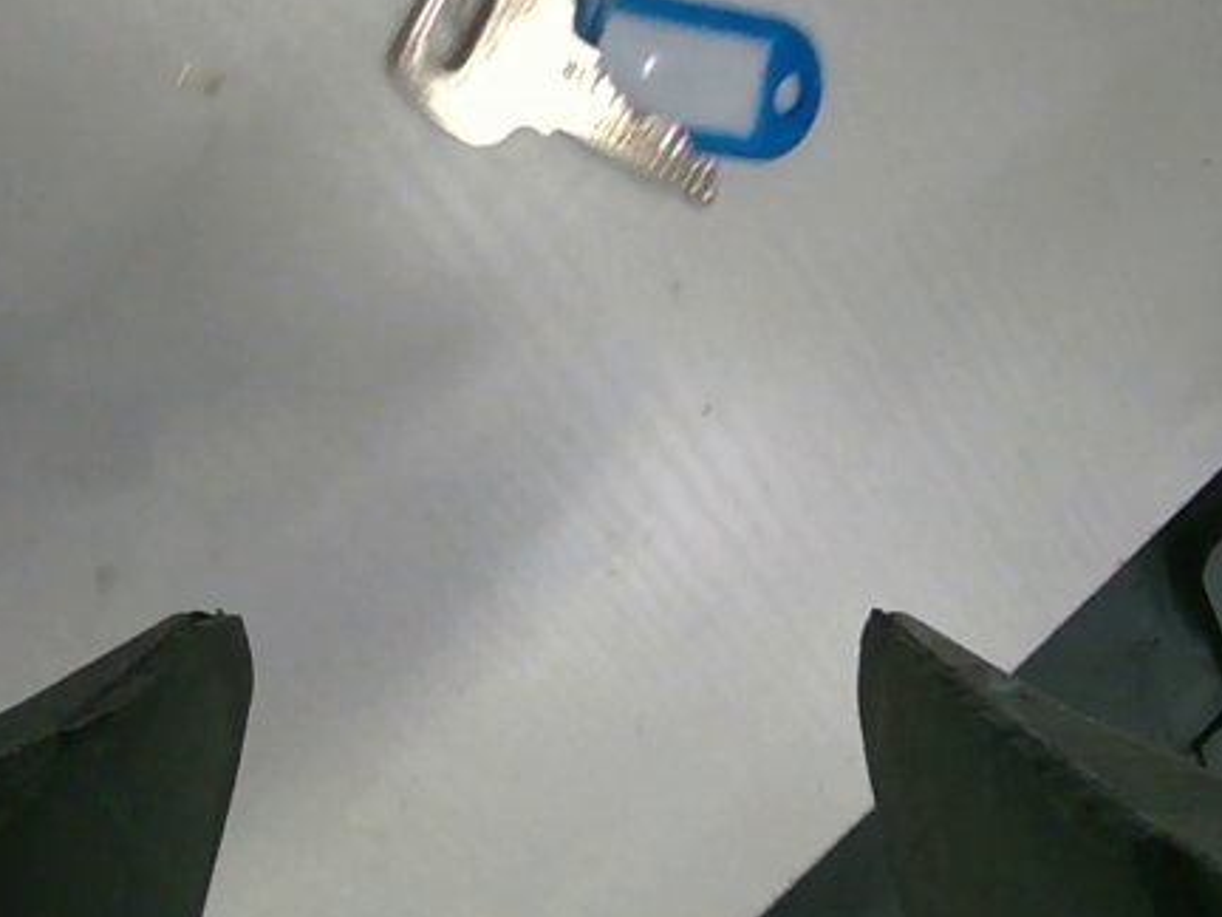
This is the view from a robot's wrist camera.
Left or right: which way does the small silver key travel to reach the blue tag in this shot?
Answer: right
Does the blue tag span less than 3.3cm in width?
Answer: yep
